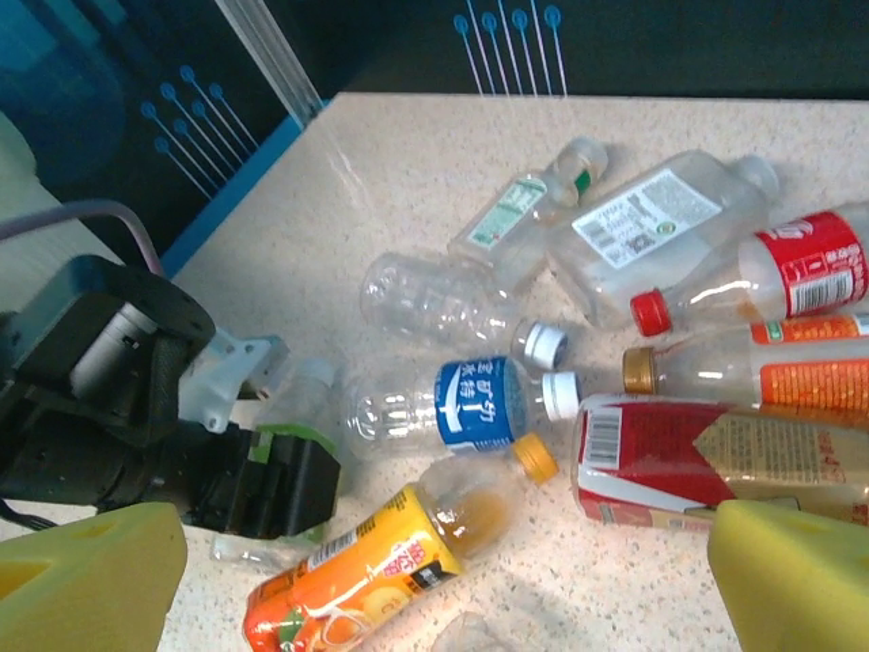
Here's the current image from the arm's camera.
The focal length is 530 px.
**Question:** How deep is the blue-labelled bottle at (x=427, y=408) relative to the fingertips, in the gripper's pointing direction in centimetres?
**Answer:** 22.1

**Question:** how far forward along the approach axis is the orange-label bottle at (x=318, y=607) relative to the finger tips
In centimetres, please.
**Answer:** 12.7

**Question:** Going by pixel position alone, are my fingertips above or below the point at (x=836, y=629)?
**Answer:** above

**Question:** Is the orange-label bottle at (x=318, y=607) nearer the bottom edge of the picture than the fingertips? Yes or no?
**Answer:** yes

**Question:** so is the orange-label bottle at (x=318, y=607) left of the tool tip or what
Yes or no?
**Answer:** yes

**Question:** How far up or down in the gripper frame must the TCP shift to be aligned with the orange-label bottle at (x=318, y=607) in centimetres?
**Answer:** 19.6 down

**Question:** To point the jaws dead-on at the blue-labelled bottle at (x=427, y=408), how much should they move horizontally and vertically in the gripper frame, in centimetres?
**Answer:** 0.9 left, 12.6 down

